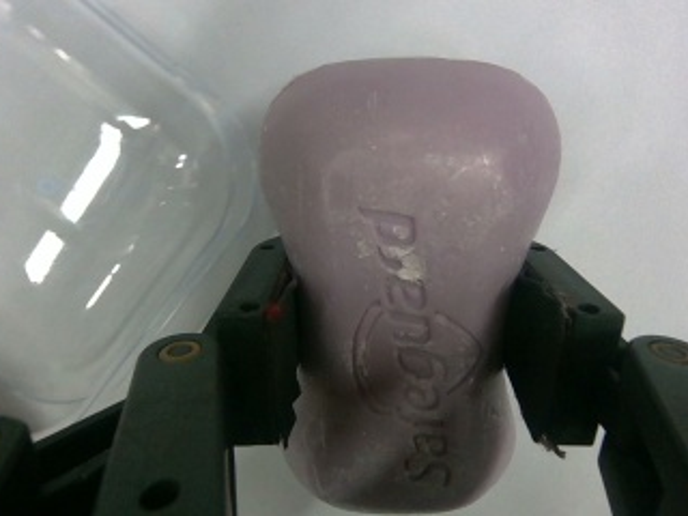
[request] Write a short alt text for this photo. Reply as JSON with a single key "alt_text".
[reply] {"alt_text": "A dark gripper holding a pale purple bar of Safeguard soap above a white surface, next to a clear plastic container."}
[request] Is it more than 6 centimetres from the camera to pixel (65, 69)?
[reply] yes
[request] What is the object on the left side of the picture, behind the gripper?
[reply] A clear plastic container
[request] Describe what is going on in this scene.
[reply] Two dark gripper fingers are holding a pale purple bar of soap by its narrow middle. A clear plastic container sits to the left, and the background is a plain white surface.
[request] How far back from the lens is the lilac soap bar seen at (409, 267)? Don't use digits.
[reply] seven centimetres
[request] depth check: pixel (16, 145) vs pixel (510, 162), which is farther
[reply] pixel (16, 145)
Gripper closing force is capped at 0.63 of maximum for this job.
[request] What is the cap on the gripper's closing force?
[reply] 0.63 of maximum
